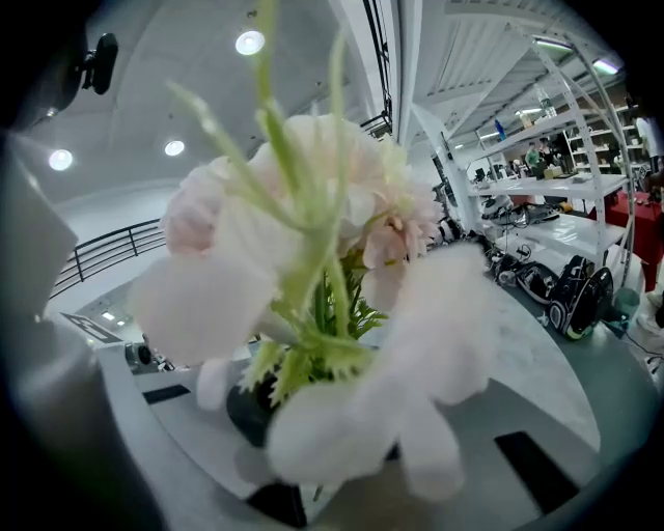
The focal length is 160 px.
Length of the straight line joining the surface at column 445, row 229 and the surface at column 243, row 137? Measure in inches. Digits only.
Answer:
283.6
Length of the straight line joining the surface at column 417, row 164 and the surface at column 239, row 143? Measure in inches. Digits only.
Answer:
262.2
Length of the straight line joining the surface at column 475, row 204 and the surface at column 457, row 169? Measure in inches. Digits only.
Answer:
23.1
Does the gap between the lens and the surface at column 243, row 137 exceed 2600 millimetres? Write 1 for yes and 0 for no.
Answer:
1
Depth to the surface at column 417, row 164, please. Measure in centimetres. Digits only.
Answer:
436.9
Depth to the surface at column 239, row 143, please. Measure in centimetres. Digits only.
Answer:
457.1
